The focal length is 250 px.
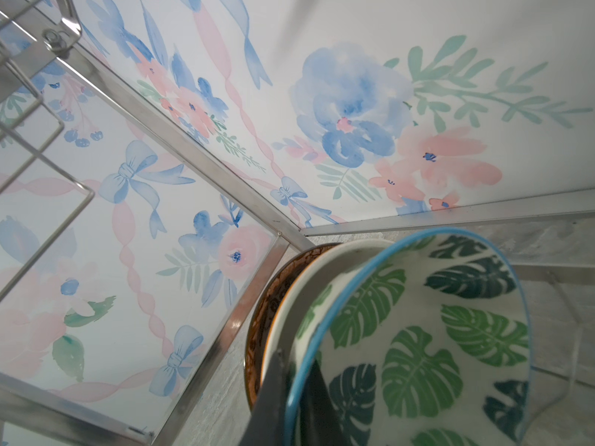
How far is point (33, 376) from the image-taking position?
1.484 ft

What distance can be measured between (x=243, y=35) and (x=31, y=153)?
50.3 centimetres

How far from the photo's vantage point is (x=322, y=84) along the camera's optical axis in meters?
0.271

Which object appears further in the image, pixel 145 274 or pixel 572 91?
pixel 145 274

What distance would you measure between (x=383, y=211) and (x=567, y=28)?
25.8 cm

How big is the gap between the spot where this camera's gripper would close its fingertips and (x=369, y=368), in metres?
0.050

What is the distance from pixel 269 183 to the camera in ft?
1.826

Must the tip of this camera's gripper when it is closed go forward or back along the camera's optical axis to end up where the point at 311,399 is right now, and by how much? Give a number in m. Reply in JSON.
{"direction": "back", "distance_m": 0.026}

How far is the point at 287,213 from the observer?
64.1 cm

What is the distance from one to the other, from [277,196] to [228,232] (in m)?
0.160

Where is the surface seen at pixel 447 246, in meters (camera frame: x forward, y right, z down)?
(0.107, 0.064, 0.010)

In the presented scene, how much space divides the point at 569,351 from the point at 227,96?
17.26 inches

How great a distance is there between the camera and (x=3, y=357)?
43.5 cm

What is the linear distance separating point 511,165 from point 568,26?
10.2 cm

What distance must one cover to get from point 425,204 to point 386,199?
0.179ft

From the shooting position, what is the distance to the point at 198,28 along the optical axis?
0.308 meters

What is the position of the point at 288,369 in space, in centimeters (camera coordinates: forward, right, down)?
(7.5, -0.3, 4.2)

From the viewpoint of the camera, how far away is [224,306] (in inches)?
24.29

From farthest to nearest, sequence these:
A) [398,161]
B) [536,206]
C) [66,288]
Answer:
1. [66,288]
2. [398,161]
3. [536,206]

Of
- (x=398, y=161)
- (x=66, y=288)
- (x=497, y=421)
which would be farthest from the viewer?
(x=66, y=288)

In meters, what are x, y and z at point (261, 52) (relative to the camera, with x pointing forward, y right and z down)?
(0.283, -0.041, -0.181)

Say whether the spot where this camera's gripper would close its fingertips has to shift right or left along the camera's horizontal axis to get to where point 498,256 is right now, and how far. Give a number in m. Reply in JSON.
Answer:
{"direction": "right", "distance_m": 0.088}

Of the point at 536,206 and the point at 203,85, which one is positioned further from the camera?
the point at 203,85

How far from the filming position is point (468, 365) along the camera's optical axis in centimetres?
12.5

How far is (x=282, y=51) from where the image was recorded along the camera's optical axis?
0.266 metres

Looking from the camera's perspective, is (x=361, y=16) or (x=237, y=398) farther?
(x=237, y=398)

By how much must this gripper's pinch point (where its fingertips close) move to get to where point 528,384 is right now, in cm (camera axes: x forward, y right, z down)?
(1.9, 10.6, 1.7)
